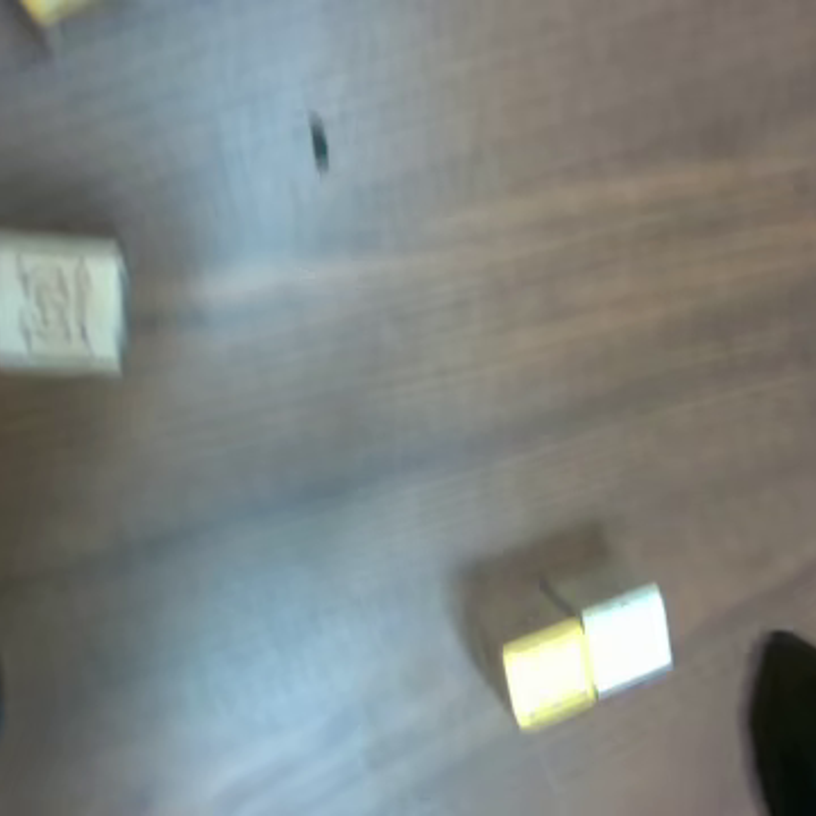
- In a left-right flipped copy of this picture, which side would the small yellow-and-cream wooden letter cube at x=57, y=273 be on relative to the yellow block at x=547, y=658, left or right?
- right
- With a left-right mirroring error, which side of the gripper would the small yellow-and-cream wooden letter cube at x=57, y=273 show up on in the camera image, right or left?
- right
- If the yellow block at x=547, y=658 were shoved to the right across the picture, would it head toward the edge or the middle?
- the edge
